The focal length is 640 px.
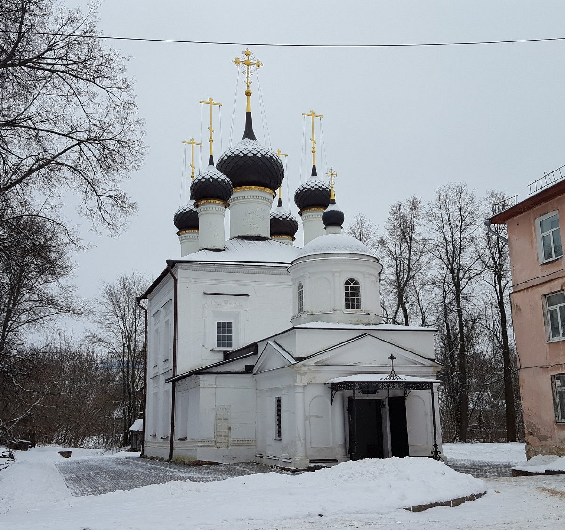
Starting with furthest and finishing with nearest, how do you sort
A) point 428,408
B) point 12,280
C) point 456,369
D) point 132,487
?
point 456,369, point 428,408, point 132,487, point 12,280

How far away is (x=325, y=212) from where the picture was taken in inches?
786

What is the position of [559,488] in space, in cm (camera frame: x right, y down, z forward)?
(460, 370, 1059)

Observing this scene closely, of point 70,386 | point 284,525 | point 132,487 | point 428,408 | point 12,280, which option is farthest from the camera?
point 70,386

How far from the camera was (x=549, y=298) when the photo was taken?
15.4m

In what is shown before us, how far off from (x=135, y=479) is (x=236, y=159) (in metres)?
13.8

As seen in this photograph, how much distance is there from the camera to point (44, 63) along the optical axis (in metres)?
9.41

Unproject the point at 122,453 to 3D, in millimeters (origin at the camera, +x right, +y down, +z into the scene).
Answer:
(-7318, 8643, 29219)

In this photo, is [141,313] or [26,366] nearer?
[26,366]

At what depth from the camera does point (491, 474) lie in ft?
47.6

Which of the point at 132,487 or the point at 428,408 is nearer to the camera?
the point at 132,487

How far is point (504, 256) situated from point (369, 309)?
979 centimetres

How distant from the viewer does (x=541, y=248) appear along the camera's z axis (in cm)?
1571

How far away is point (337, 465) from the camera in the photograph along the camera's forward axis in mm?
11172

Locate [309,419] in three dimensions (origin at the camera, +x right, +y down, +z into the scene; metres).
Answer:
(0.66, 3.81, 15.72)

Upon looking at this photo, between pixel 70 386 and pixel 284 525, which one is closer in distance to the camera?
pixel 284 525

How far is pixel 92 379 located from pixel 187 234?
17.4 m

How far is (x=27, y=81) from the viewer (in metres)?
9.49

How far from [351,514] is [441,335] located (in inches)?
807

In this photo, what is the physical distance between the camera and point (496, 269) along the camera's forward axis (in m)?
25.8

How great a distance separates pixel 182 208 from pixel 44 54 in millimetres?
20075

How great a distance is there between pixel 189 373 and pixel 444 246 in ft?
42.4

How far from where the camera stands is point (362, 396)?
1612 centimetres
